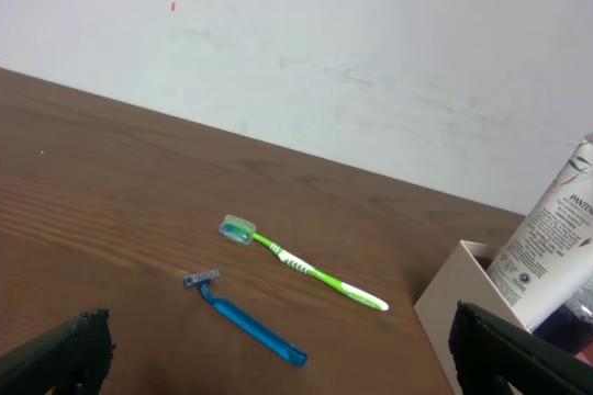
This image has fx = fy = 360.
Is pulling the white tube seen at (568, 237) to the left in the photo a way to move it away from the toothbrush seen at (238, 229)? no
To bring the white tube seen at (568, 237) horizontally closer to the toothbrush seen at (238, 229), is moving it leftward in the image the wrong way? no
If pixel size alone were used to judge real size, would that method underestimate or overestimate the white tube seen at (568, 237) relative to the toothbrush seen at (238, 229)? overestimate
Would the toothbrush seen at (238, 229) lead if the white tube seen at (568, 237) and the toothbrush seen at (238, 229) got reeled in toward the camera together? no
